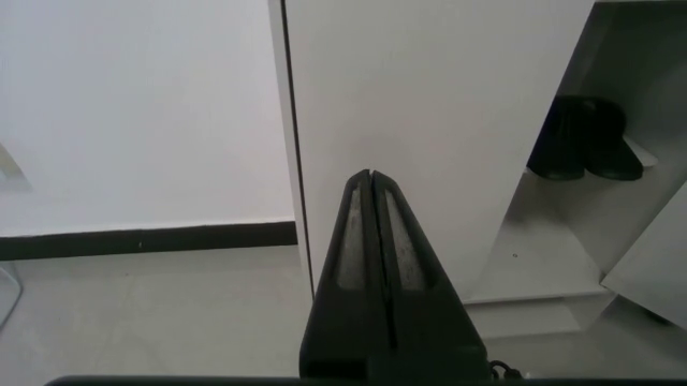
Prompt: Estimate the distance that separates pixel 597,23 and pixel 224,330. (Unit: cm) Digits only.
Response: 79.3

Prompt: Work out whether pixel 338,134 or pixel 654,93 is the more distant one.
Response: pixel 654,93

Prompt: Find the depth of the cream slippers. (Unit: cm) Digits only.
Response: Not in frame

